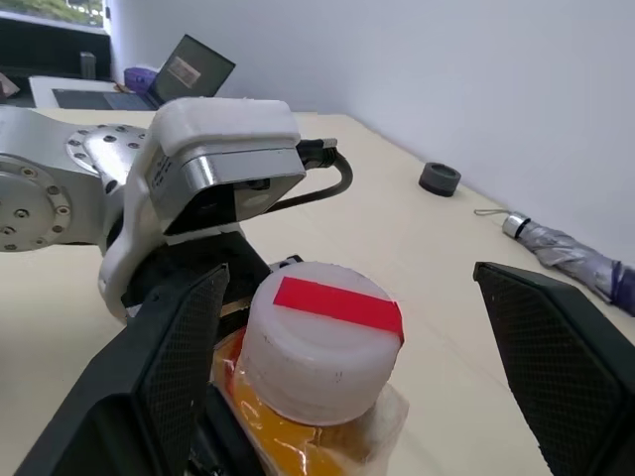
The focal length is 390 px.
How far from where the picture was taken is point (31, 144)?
0.627ft

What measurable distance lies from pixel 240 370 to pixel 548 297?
8.4 centimetres

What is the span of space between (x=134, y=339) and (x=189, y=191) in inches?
2.54

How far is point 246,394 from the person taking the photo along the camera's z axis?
0.11 meters

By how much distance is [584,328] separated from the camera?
0.219ft

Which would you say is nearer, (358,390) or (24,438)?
(358,390)

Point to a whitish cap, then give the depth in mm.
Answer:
(323, 338), 102 mm

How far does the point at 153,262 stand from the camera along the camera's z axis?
0.17m

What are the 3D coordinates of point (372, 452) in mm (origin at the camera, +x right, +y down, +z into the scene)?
(19, 64, 117)

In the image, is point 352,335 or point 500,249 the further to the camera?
point 500,249

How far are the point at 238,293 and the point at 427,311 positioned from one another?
11.09 inches

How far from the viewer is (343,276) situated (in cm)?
12.3

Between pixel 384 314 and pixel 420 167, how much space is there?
0.71m

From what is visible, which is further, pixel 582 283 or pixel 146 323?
pixel 582 283

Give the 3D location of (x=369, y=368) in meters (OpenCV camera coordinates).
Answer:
(0.015, 0.034, 0.102)

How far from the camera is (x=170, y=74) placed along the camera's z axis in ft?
3.71

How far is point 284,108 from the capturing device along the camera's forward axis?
145 millimetres

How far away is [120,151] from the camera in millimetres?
205
